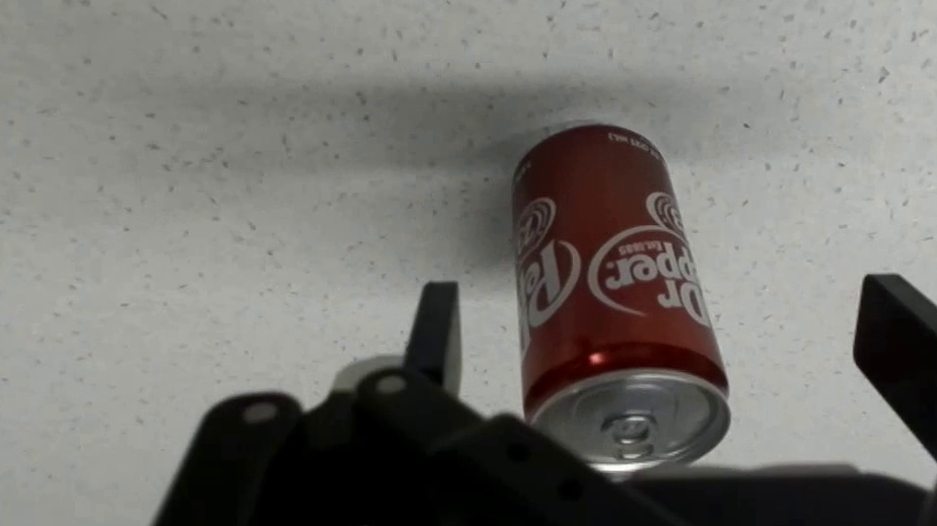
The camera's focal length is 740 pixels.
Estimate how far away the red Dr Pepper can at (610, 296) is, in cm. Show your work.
Actual size ~ 5.3 cm
Opposite edges: (518, 303), (702, 291)
Size in pixels = sqrt((702 - 518)**2 + (303 - 291)**2) = 184 px
Distance = focal length * actual size / size in pixels = 740 * 5.3 / 184 = 21.3 cm
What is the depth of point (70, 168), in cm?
26.0
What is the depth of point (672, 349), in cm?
18.9
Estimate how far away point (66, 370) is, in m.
0.34
